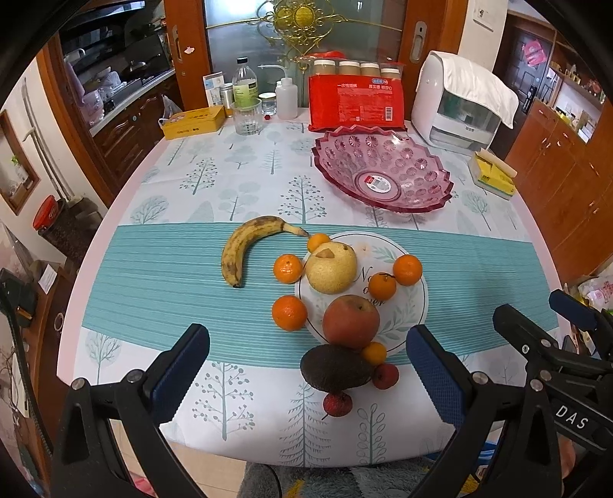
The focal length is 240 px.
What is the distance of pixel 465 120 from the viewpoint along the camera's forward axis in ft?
1.53

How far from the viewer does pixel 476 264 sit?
1.186 feet

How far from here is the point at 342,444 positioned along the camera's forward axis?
22.2 centimetres

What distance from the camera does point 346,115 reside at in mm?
522

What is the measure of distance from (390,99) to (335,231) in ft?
1.49

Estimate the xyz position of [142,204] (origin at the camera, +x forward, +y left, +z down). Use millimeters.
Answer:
(424, 362, -123)

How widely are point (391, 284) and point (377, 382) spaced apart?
0.13 m

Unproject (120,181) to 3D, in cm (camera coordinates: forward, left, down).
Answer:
(108.1, 116.2, -49.2)

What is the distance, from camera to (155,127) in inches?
52.30

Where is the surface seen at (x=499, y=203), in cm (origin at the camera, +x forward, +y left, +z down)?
(46.1, -52.5, -15.0)

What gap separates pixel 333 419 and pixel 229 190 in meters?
0.43

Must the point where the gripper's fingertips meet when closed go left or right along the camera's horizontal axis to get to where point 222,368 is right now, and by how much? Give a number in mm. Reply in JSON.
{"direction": "left", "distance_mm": 108}

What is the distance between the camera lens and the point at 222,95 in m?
0.56

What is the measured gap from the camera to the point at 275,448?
21.9 centimetres

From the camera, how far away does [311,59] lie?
43.3 centimetres

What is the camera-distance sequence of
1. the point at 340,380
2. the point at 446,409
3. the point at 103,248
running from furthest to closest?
the point at 103,248 → the point at 340,380 → the point at 446,409

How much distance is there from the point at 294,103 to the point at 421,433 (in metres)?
0.79

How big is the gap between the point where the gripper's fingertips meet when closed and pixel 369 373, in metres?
0.16

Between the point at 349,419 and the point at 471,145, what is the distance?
78.9 cm

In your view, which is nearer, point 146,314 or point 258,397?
point 258,397

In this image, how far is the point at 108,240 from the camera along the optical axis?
1.223ft

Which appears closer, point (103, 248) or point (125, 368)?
point (125, 368)

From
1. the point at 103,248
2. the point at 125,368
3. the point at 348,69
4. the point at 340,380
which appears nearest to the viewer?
the point at 340,380

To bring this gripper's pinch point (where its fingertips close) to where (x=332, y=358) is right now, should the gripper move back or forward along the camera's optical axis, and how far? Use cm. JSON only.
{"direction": "forward", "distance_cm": 10.5}

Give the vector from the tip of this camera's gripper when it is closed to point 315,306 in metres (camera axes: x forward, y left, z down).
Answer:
(0.190, -0.015, 0.029)

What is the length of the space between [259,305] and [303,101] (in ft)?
2.30

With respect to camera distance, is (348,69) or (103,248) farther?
(348,69)
